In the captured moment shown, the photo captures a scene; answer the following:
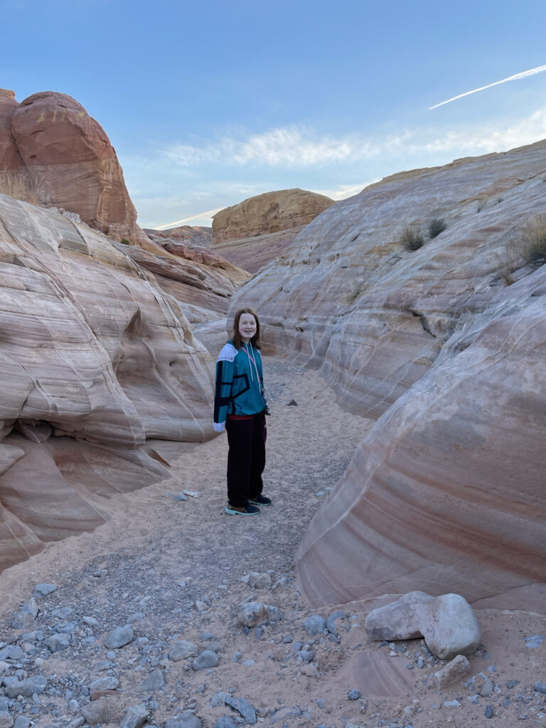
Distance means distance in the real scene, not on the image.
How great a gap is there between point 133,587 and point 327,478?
2.53 meters

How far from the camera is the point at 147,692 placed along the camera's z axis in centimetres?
244

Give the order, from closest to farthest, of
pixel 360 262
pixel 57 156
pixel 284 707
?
pixel 284 707, pixel 360 262, pixel 57 156

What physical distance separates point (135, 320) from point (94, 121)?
25814 millimetres

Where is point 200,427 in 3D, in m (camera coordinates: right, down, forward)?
(-0.93, 0.81, 6.49)

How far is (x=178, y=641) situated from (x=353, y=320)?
7.57 meters

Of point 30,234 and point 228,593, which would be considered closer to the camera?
point 228,593

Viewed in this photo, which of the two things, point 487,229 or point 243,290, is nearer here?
point 487,229

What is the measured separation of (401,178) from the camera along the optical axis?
59.6 ft

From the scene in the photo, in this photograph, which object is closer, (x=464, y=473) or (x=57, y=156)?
(x=464, y=473)

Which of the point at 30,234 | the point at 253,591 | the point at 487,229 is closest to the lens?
the point at 253,591

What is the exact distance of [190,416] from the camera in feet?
21.1

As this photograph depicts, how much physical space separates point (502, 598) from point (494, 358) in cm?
126

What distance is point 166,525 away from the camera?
176 inches

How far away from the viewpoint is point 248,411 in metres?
4.59

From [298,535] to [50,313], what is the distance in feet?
9.97

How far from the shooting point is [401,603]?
248 centimetres

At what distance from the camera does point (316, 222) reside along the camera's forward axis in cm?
1639

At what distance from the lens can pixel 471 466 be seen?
2727 millimetres

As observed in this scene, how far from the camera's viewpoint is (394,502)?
2.99m

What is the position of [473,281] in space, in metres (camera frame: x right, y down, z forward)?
(2.78, -1.15, 7.06)

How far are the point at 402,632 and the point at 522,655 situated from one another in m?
0.50

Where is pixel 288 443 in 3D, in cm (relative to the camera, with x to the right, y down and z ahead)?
(21, 107, 682)
